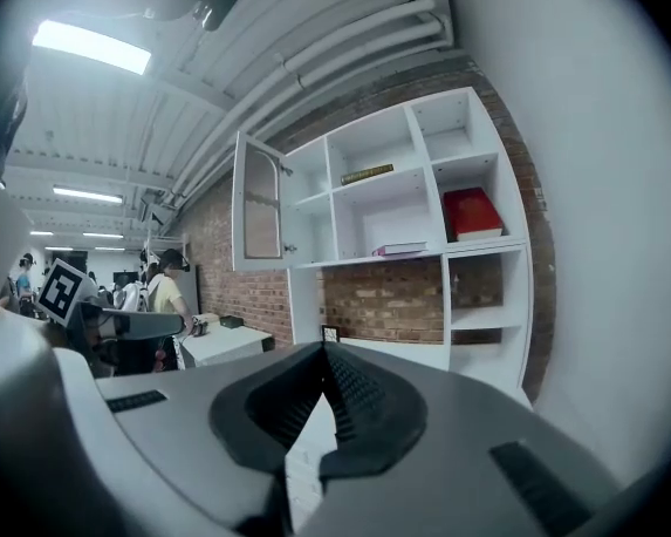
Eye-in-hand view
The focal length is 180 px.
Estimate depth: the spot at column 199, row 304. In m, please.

2.188 metres

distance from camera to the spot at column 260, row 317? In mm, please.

1490 millimetres

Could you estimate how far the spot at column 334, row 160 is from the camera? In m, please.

0.801 metres

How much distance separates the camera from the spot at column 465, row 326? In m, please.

0.532 metres

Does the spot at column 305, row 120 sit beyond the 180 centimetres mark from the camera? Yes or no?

no

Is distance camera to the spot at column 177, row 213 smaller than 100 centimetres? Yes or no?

no

